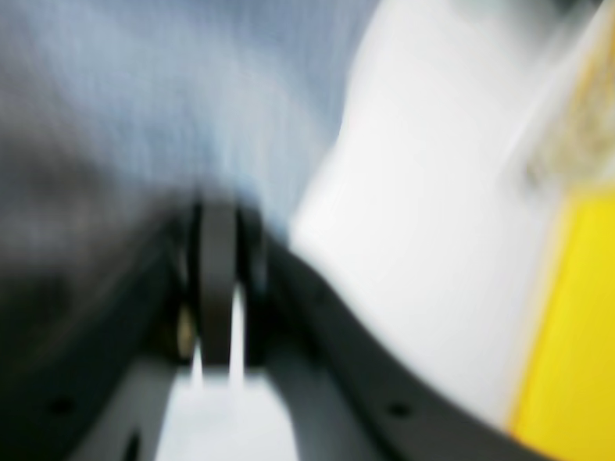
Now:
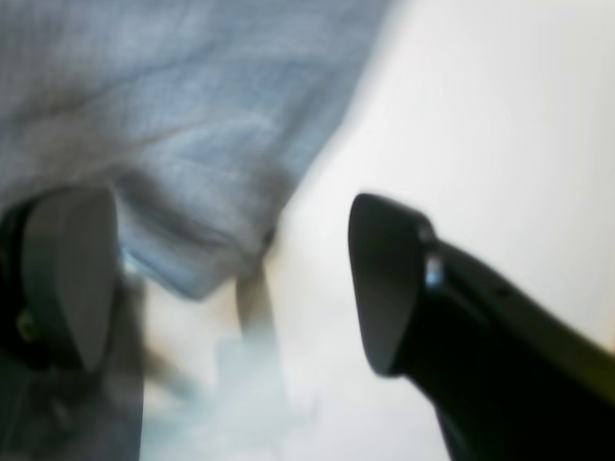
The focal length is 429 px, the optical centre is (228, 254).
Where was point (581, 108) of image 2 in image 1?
[456, 268]
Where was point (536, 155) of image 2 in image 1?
[422, 297]
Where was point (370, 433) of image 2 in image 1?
out of view
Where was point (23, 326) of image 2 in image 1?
on the gripper
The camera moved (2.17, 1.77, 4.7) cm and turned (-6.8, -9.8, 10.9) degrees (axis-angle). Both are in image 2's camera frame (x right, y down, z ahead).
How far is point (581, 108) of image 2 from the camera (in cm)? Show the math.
In image 1: (456, 268)
Lens distortion: small
Corrected for the turn = (456, 268) rotated by (6.8, 9.8, -10.9) degrees = (556, 159)
Shift in y = 159 − 108 = 51 px
Pixels from centre = 159 − 254 = -95 px
Depth = (focal length × move down − pixels from centre × move ahead) / shift = (429 × 1.77 − (-95) × 4.7) / 51 = (759.33 − (-446.5)) / 51 = 1205.83 / 51 = 23.6 cm
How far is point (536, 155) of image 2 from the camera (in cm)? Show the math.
In image 1: (422, 297)
Lens distortion: small
Corrected for the turn = (422, 297) rotated by (6.8, 9.8, -10.9) degrees = (519, 199)
Shift in y = 199 − 155 = 44 px
Pixels from centre = 199 − 254 = -55 px
Depth = (focal length × move down − pixels from centre × move ahead) / shift = (429 × 1.77 − (-55) × 4.7) / 44 = (759.33 − (-258.5)) / 44 = 1017.83 / 44 = 23.1 cm
